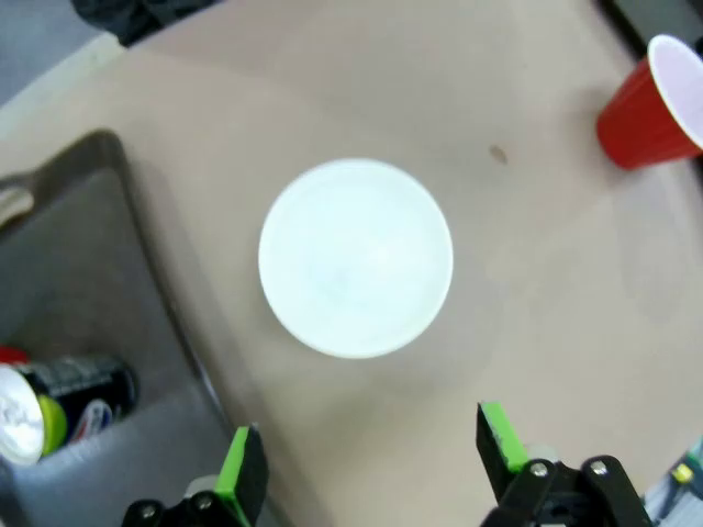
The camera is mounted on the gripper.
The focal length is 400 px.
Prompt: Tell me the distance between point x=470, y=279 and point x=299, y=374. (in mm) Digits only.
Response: 148

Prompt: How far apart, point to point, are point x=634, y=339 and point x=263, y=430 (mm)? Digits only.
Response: 359

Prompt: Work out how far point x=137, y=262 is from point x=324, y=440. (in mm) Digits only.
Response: 182

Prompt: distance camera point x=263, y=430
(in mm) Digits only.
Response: 262

